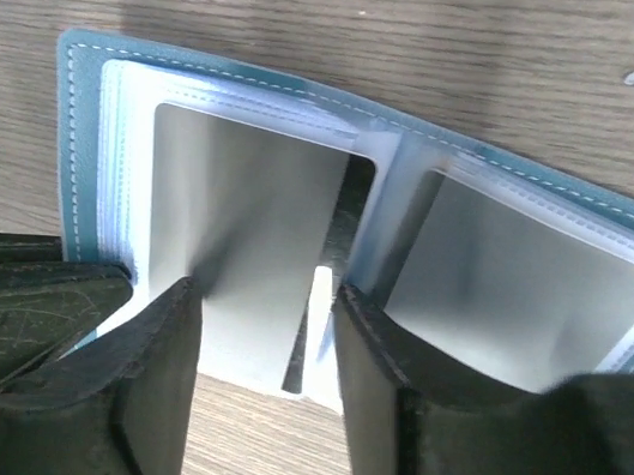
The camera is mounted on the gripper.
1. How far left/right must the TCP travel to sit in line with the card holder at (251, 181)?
left 0.003 meters
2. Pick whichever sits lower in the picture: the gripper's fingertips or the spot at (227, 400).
the spot at (227, 400)
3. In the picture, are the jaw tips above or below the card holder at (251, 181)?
below
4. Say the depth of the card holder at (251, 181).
about 0.127 meters
